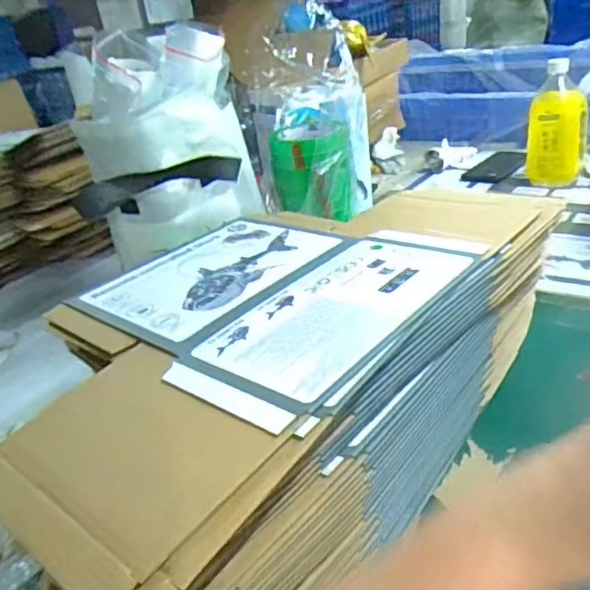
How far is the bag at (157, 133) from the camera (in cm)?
61.0
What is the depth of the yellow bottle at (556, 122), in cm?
94.0
